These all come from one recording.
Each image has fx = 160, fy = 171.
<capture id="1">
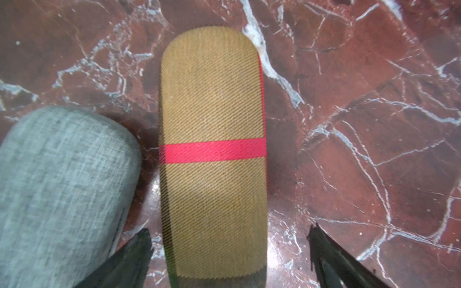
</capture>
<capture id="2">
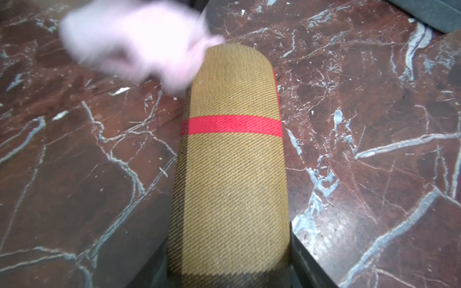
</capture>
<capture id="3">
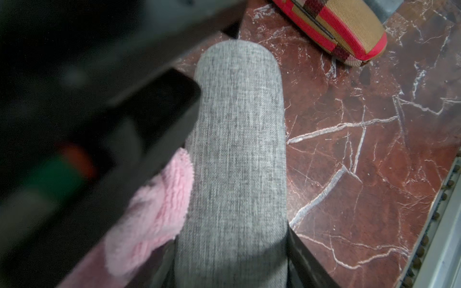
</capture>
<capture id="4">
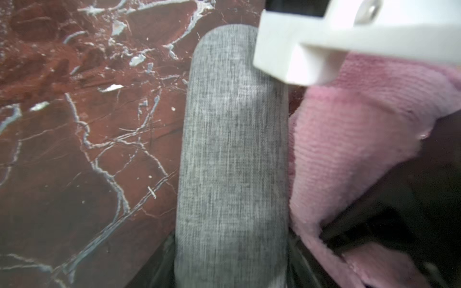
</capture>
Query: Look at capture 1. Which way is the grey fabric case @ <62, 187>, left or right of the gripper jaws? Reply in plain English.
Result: Left!
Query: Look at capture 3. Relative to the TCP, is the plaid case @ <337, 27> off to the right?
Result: Yes.
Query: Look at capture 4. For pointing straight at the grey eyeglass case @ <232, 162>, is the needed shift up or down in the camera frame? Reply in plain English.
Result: It has to go up to point at the grey eyeglass case @ <232, 162>.
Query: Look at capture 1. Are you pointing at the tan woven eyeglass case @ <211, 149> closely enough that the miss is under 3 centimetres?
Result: No.
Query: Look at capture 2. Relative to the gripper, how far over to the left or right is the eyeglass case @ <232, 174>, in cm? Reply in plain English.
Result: It's 0.1 centimetres right.
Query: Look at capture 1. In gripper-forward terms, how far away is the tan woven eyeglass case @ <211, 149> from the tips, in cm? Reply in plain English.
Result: Roughly 0.8 centimetres.
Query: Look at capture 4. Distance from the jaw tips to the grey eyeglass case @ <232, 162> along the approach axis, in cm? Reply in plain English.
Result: Approximately 1.1 centimetres.
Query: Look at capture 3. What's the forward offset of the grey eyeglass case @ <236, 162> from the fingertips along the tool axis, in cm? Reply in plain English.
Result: Approx. 1.2 centimetres.
